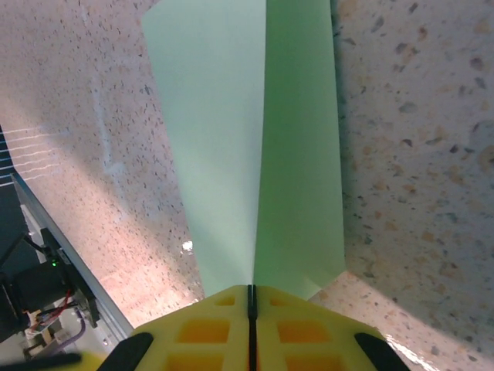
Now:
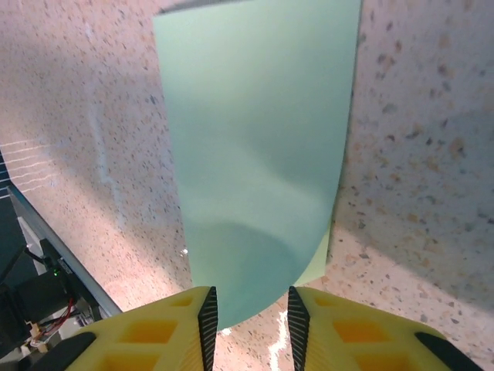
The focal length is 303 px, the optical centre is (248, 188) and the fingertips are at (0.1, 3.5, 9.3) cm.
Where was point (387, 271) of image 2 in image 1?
[395, 294]
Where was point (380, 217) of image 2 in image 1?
[390, 233]
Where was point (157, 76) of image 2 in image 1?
[150, 64]
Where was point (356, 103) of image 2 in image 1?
[368, 101]
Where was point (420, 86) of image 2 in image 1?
[447, 82]
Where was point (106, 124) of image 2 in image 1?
[101, 115]
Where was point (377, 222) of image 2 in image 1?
[386, 239]
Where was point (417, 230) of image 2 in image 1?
[434, 251]
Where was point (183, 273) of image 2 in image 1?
[176, 274]
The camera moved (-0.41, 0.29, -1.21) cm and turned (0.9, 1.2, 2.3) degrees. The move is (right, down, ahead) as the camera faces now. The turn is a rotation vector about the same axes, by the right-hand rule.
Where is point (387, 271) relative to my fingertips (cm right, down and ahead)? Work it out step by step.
Same point in image 1: (395, 294)
Lens distortion: small
Corrected for the turn = (395, 294) rotated by (-0.9, -1.2, -2.3) degrees = (392, 292)
Parallax in y = 292 − 271 = 21 px
Pixels from centre = 292 − 188 = 104 px
Depth = (focal length × move down − pixels from centre × move ahead) / parallax = (303 × 0.29 − 104 × (-1.21)) / 21 = (87.87 − (-125.84)) / 21 = 213.71 / 21 = 10.2 cm
Right of the camera = (x − centre x) × depth / focal length = (387 − 248) × 10.2 / 303 = 4.7 cm
Down from the camera = (y − centre y) × depth / focal length = (271 − 188) × 10.2 / 303 = 2.8 cm
From the fingertips = (right, down, depth) − fingertips = (4.7, 2.8, 10.2) − (0.1, 3.5, 9.3) = (4.6, -0.7, 0.9) cm
Between the fingers? maybe
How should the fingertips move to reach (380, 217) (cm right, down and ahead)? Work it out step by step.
Same point in image 1: (390, 233)
Lens distortion: small
Corrected for the turn = (390, 233) rotated by (-0.9, -1.2, -2.3) degrees = (384, 232)
Parallax in y = 232 − 217 = 15 px
Pixels from centre = 232 − 188 = 44 px
Depth = (focal length × move down − pixels from centre × move ahead) / parallax = (303 × 0.29 − 44 × (-1.21)) / 15 = (87.87 − (-53.24)) / 15 = 141.11 / 15 = 9.4 cm
Right of the camera = (x − centre x) × depth / focal length = (380 − 248) × 9.4 / 303 = 4.1 cm
Down from the camera = (y − centre y) × depth / focal length = (217 − 188) × 9.4 / 303 = 0.9 cm
From the fingertips = (right, down, depth) − fingertips = (4.1, 0.9, 9.4) − (0.1, 3.5, 9.3) = (4.0, -2.6, 0.1) cm
Between the fingers? no
